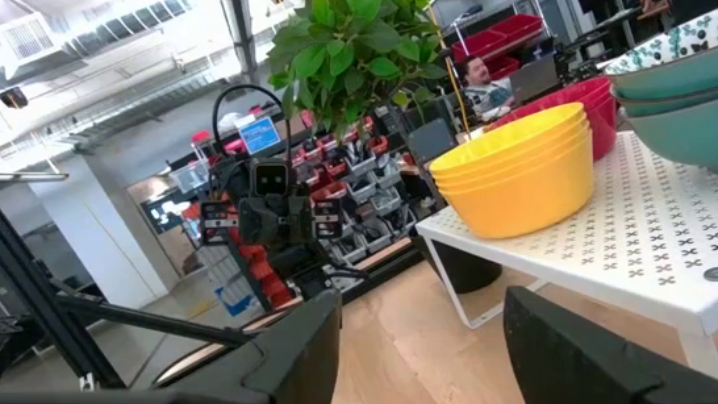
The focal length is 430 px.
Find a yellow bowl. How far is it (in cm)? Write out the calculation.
Position in the image: (514, 207)
Edges: (463, 220), (593, 172)
Apparent span = sqrt((593 - 463)^2 + (220 - 172)^2) = 139 px
Physical span: about 9.4 cm
Depth = focal length * physical span / apparent span = 430 * 9.4 / 139 = 29.1 cm
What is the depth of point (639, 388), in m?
0.06
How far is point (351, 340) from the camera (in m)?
0.60
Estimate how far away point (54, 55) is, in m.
3.21
